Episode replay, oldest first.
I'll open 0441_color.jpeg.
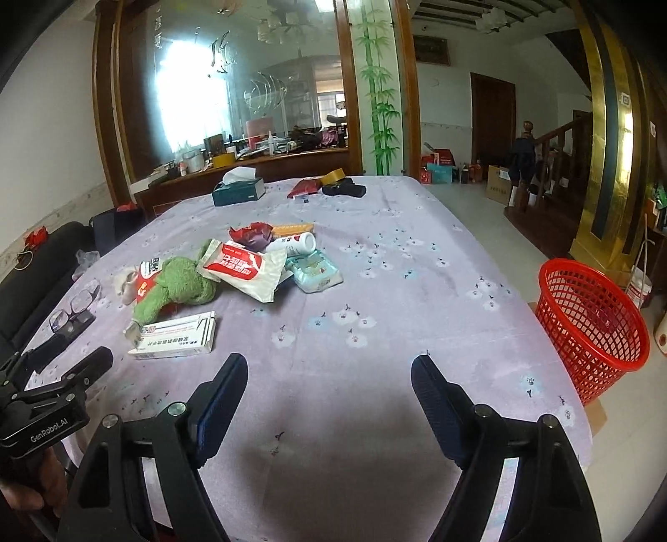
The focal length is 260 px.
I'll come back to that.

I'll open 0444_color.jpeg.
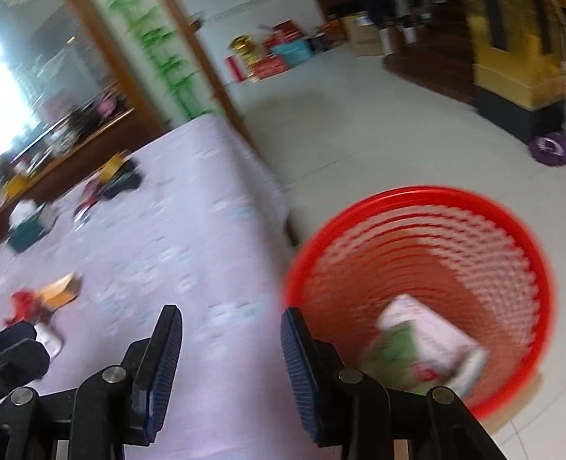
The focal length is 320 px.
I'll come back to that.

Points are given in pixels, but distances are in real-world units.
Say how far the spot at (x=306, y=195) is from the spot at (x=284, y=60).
2826 millimetres
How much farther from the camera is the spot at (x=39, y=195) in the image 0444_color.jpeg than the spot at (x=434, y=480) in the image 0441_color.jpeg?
776 millimetres
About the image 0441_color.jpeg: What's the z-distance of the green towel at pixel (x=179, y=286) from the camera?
265 millimetres
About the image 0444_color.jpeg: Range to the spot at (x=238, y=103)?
3329 millimetres
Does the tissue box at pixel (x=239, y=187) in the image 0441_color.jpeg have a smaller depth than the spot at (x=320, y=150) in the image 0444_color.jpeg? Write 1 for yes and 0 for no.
1
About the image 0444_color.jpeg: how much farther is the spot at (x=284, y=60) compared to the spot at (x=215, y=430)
3497 millimetres
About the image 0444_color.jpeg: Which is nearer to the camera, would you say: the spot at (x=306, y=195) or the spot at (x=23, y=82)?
The spot at (x=23, y=82)
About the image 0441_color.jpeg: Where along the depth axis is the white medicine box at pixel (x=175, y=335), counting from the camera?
242 millimetres
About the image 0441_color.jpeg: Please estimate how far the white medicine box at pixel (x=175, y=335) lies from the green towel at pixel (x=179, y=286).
59 millimetres
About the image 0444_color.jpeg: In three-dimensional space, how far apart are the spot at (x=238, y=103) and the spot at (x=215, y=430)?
3525 millimetres
